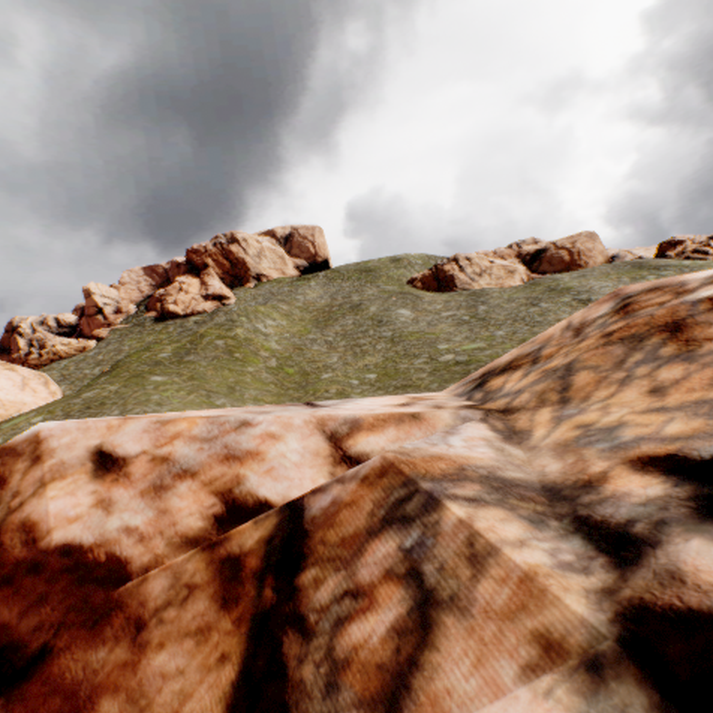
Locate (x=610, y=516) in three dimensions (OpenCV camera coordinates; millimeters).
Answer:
(1502, 952, 2822)

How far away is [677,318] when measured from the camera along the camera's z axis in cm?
453

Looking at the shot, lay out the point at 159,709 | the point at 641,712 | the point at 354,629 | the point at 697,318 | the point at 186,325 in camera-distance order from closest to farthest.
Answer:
1. the point at 641,712
2. the point at 354,629
3. the point at 159,709
4. the point at 697,318
5. the point at 186,325

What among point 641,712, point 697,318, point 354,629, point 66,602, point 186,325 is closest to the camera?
point 641,712

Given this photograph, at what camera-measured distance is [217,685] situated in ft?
9.45

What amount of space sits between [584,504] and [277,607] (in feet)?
6.81

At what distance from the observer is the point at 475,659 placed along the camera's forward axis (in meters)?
2.33

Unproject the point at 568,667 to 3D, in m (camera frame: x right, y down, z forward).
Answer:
(0.96, 1.42, 2.13)

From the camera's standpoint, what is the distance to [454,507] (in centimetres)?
292

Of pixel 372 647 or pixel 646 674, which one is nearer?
pixel 646 674

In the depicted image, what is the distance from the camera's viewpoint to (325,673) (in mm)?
2624

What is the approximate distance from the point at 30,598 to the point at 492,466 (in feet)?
12.1

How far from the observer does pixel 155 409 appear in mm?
24607

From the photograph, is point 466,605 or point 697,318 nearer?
point 466,605

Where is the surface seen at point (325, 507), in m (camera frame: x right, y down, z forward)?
(-0.22, 1.07, 3.35)

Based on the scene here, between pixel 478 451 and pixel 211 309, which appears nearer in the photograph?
pixel 478 451

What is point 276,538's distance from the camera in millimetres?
3327

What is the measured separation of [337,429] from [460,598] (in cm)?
227

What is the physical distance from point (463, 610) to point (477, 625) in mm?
100

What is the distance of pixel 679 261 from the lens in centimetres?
4847

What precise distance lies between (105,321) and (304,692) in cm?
8639

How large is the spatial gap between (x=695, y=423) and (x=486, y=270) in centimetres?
6442

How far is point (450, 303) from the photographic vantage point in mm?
54922
